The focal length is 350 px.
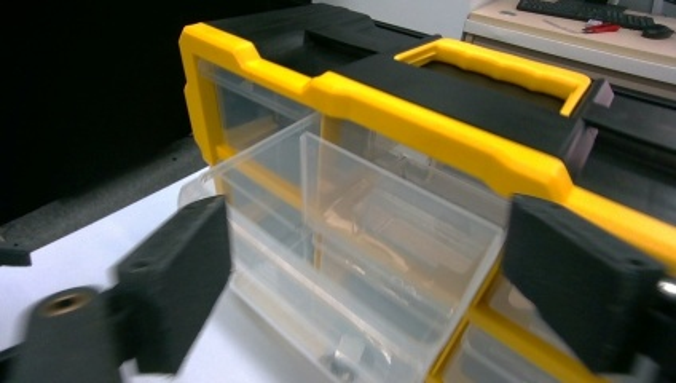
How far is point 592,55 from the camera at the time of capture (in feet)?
3.277

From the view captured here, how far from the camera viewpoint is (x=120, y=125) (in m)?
1.331

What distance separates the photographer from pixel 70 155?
4.032ft

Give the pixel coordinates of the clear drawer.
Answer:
(359, 240)

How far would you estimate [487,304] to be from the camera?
0.197 meters

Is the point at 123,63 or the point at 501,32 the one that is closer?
the point at 501,32

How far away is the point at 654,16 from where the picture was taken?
124.7 cm

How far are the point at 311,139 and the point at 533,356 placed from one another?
0.167m

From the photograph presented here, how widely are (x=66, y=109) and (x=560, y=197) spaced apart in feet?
4.720

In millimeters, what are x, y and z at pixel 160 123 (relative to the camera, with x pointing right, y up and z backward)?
(-757, 289, -1478)

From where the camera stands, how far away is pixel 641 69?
37.38 inches

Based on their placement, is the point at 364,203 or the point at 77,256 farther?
the point at 77,256

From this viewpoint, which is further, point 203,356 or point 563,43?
point 563,43

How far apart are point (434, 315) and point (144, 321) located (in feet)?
0.643

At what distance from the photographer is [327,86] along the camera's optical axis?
0.606ft

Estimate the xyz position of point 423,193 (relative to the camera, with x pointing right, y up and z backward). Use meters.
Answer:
(0.040, -0.001, -0.161)

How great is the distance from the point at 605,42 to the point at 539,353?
3.915 feet

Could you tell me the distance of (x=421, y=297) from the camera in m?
0.220
